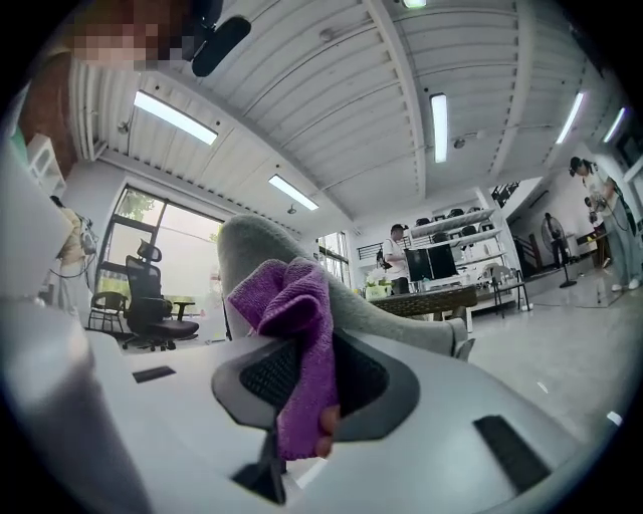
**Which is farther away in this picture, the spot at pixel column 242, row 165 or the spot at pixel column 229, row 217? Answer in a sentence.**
Of the two, the spot at pixel column 242, row 165 and the spot at pixel column 229, row 217, the farther is the spot at pixel column 229, row 217.

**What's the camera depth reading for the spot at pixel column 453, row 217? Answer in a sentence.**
From where the picture was taken, the spot at pixel column 453, row 217 is about 2.42 meters away.

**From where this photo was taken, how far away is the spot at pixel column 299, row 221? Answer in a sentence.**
The spot at pixel column 299, row 221 lies at roughly 4.51 meters from the camera.

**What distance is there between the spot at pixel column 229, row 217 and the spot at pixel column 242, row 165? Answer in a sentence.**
distance from the spot at pixel column 229, row 217 to the spot at pixel column 242, row 165 is roughly 1.49 meters

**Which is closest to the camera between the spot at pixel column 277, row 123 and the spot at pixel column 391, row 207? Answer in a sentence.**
Of the spot at pixel column 277, row 123 and the spot at pixel column 391, row 207, the one in front from the camera's view is the spot at pixel column 277, row 123.

